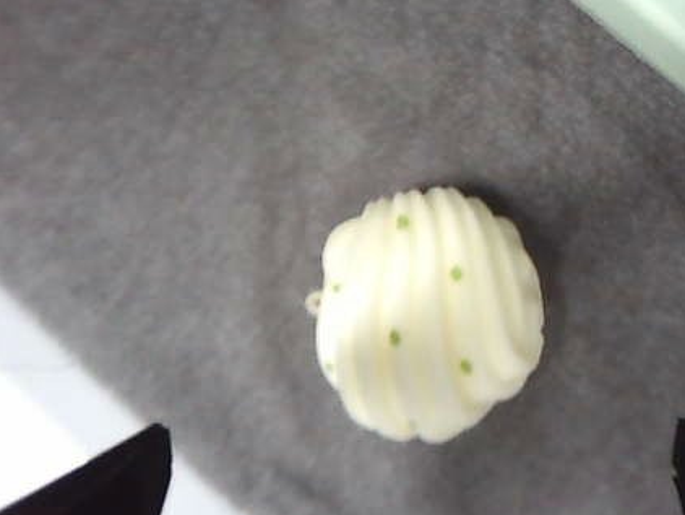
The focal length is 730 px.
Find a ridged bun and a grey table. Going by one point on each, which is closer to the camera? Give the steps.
Ridged bun: pixel (429, 312), depth ≈ 15.7 cm
Grey table: pixel (135, 129), depth ≈ 19.5 cm
Depths: 15.7 < 19.5
Closer to the camera: ridged bun
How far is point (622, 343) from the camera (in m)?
0.178
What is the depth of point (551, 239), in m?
0.180
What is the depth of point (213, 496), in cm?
19.5
